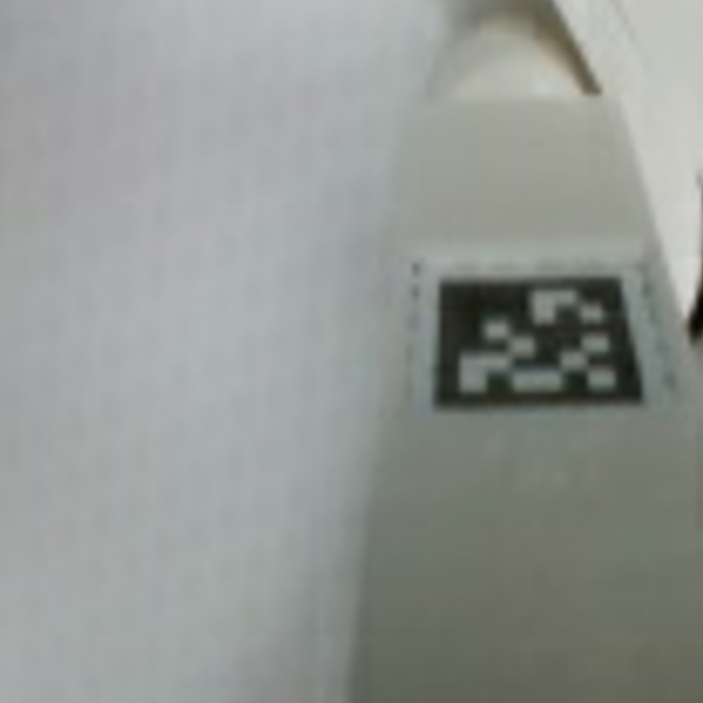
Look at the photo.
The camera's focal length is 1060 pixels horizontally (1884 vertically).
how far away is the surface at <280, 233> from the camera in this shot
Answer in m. 0.203m
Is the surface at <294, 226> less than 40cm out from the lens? yes
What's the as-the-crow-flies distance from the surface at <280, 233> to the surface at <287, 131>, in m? 0.011m
